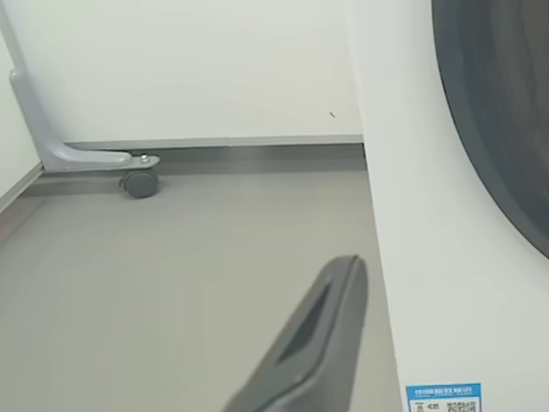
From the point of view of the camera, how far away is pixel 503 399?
0.535 metres

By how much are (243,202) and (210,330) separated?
327 mm

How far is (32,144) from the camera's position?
4.093 feet

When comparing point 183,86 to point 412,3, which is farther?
point 183,86

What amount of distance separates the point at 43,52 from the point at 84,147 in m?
0.181

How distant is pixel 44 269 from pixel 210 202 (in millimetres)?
266

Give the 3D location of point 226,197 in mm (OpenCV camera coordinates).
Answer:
(-78, -12, 1193)

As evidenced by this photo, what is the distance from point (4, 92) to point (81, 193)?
0.217 m

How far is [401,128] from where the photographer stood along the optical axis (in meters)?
0.429

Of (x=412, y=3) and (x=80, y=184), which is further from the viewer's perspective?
(x=80, y=184)

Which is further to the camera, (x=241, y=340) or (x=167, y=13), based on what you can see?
(x=167, y=13)

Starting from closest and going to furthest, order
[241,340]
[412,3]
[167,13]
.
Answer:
[412,3], [241,340], [167,13]

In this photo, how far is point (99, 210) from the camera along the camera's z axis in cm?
122.3

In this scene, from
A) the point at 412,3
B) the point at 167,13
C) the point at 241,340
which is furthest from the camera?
the point at 167,13

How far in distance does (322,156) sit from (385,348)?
0.540m

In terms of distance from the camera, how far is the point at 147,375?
0.837 meters

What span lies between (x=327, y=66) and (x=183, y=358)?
1.729 ft

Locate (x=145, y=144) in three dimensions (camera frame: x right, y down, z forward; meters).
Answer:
(-0.221, -0.108, 1.258)

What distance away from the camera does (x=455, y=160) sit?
1.411 feet

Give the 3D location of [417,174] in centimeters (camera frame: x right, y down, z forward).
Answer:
(9.8, -2.1, 44.5)

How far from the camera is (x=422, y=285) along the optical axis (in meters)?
0.494

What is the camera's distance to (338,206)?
1.102m

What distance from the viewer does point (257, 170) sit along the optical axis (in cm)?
126.6
